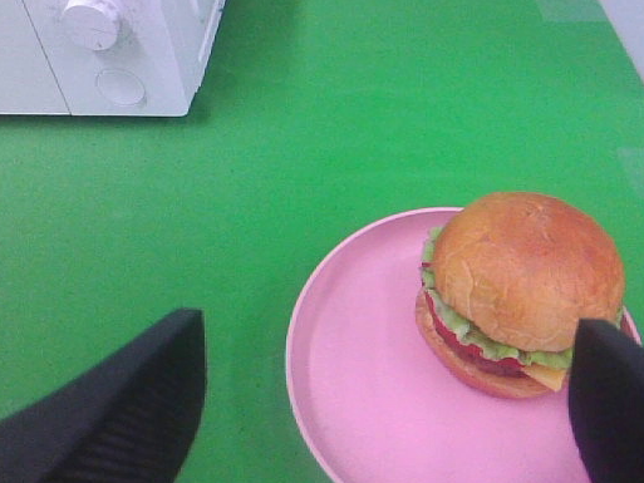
### left or right to line up w/ the pink plate at x=372, y=407?
Left

### How far are the pincers' tips from the burger at x=524, y=294?
~0.212 m

### Quick check: fingertips to the pink plate at x=372, y=407, along the approach axis, how far?
~0.194 m

### Find how much the pink plate at x=372, y=407 is above or below the end effector axis, per the wrist camera.
0.171 m down

